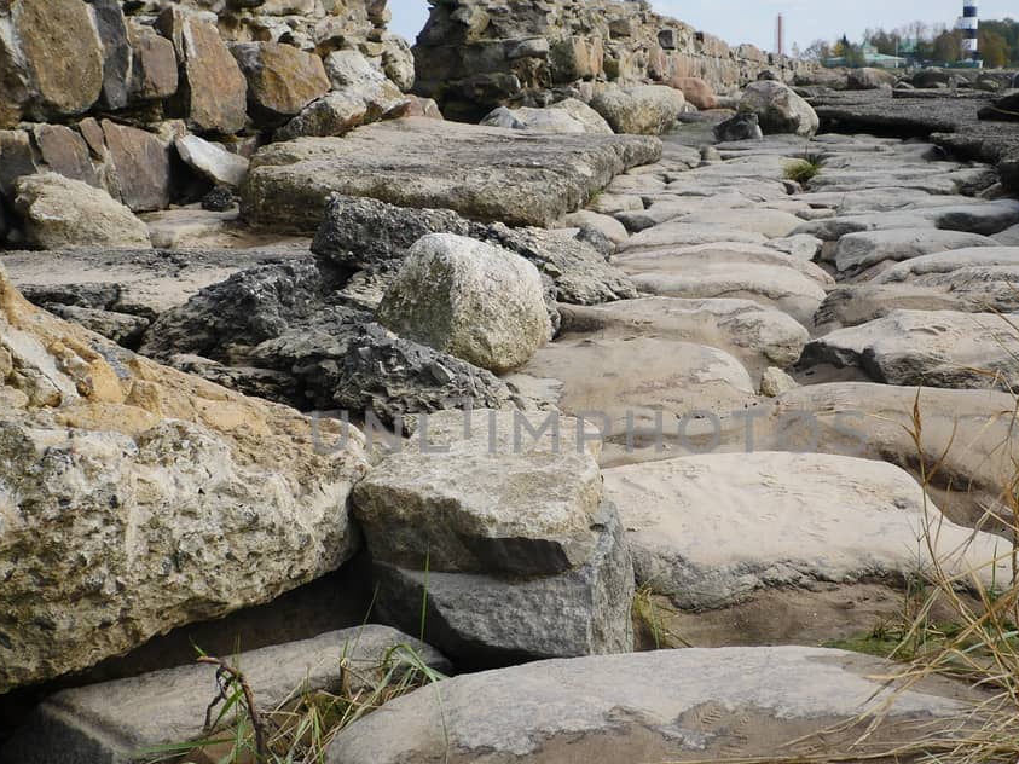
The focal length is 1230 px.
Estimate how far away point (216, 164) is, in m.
5.961
